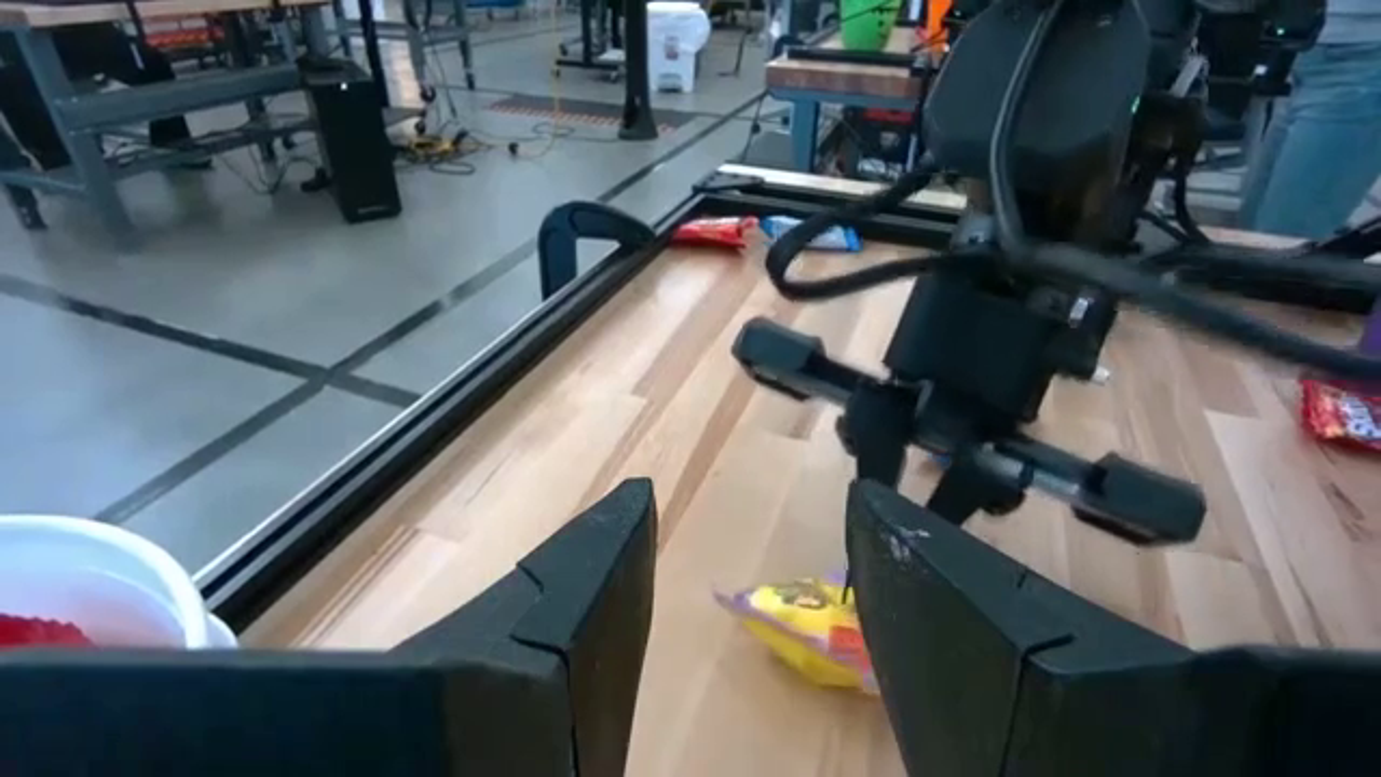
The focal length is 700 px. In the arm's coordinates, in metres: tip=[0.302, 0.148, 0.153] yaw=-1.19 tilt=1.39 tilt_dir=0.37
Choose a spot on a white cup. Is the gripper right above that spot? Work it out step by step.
White cup: pixel (89, 575)
Where the gripper would land: below the image
Offset right in the image ≈ -0.156 m
Offset up in the image ≈ 0.038 m
Image right, in the arm's axes = (cos(yaw), sin(yaw)) = (cos(-1.19), sin(-1.19)) = (0.372, -0.928)
Image up, in the arm's axes = (-sin(yaw), cos(yaw)) = (0.928, 0.372)
Move = offset right · image right + offset up · image up = -0.156 · (0.372, -0.928) + 0.038 · (0.928, 0.372) = (-0.023, 0.159) m
Target = tip + move = (0.302, 0.148) + (-0.023, 0.159) = (0.279, 0.307) m
Distance to move = √((-0.023)² + 0.159²) = 0.161 m
Lined up (within 0.02 m)? 0.161 ≥ 0.02, so no
